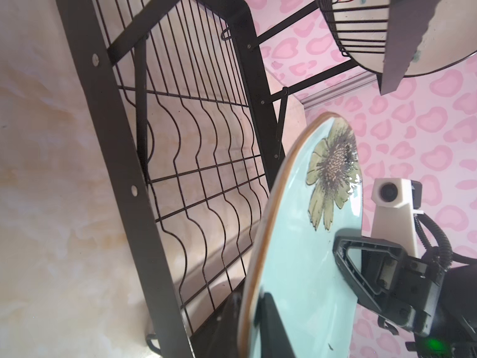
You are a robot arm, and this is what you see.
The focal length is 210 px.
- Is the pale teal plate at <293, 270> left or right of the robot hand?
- Right.
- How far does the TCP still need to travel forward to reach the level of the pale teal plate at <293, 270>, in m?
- About 0.032 metres.
